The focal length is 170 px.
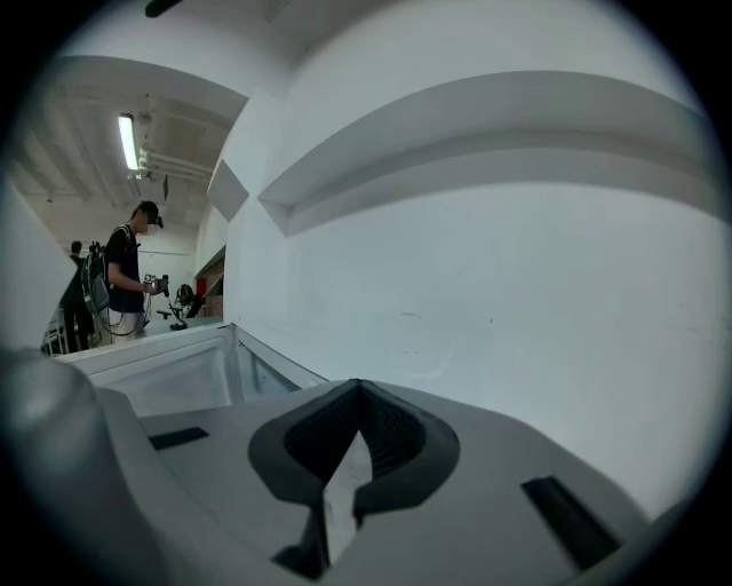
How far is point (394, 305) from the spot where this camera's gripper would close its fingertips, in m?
0.325

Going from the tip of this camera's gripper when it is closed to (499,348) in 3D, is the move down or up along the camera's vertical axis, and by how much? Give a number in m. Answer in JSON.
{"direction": "down", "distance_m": 0.054}

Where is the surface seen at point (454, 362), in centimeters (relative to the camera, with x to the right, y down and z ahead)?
(19.4, 14.6, 33.4)

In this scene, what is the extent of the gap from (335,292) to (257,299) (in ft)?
1.187

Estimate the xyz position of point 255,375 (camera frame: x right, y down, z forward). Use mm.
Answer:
(-259, 194, 350)

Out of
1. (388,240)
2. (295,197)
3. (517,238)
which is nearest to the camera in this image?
(517,238)

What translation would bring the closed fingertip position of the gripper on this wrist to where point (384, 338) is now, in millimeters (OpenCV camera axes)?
(59, 59, 327)

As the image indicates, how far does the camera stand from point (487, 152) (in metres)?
0.274

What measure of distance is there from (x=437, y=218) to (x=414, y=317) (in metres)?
0.235

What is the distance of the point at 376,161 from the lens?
0.439 metres

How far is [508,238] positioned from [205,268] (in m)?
3.352

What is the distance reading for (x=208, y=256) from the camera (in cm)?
161.3

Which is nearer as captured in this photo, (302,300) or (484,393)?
(484,393)

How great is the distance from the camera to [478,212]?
11.95 inches

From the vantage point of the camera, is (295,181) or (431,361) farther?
(295,181)

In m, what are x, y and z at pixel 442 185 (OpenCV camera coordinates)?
(0.180, -0.253, 0.344)

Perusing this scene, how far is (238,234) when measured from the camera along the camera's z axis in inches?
25.00

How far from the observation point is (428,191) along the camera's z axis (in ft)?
1.192

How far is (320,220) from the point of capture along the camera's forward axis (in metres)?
0.581

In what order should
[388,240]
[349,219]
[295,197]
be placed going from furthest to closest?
[295,197] → [349,219] → [388,240]

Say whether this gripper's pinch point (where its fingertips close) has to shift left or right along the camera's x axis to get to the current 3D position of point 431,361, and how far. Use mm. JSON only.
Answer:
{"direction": "right", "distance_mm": 159}

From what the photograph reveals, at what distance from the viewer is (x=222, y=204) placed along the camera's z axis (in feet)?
2.276

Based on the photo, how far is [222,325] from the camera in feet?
0.986

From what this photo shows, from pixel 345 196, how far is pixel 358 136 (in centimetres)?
19.3

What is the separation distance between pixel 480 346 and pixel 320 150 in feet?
2.022

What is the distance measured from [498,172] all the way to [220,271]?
8.156 ft

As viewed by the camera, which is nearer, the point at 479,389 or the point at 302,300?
the point at 479,389
